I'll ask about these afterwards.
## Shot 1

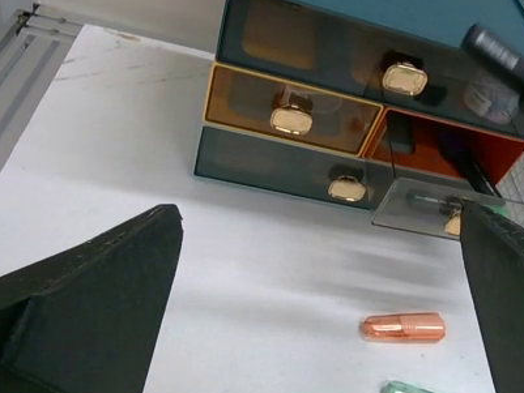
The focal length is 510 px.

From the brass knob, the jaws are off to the left as seen in the photo.
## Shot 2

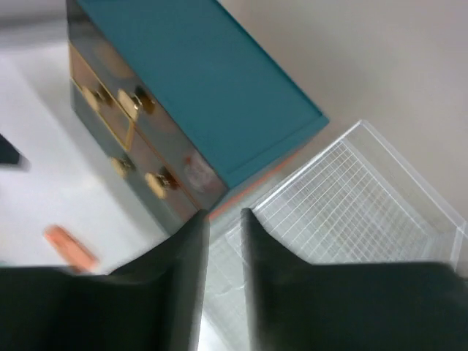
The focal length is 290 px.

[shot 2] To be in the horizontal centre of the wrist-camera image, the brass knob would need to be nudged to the right.
